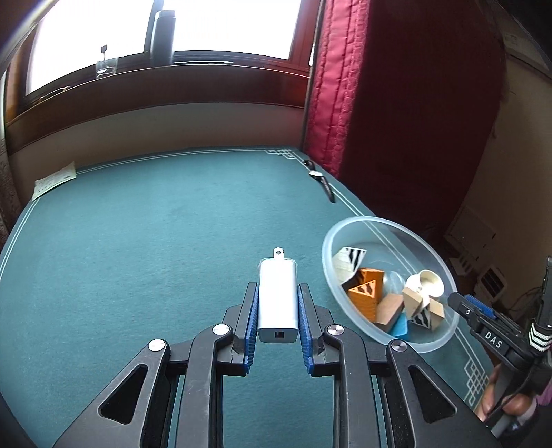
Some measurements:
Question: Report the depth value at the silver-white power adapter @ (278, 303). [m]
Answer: 0.105 meters, roughly.

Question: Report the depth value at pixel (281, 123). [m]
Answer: 0.600 meters, roughly.

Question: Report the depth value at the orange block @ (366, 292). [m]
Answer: 0.201 meters, roughly.

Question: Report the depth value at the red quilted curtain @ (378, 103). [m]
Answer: 0.384 meters, roughly.

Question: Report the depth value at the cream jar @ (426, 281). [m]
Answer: 0.257 meters, roughly.

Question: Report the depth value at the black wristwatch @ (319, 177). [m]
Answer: 0.457 meters, roughly.

